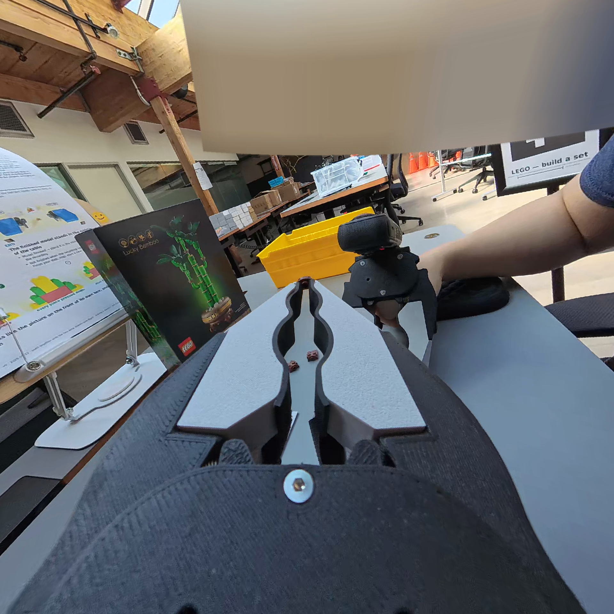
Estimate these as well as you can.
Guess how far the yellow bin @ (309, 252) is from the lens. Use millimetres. approx. 611 mm
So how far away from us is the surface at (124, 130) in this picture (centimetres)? approx. 485.3 cm
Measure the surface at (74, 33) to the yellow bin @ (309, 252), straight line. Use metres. approx. 4.660 m
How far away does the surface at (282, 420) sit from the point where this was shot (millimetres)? approx. 77 mm
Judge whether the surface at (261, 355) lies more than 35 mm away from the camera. yes
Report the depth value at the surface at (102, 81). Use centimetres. approx. 399.0 cm
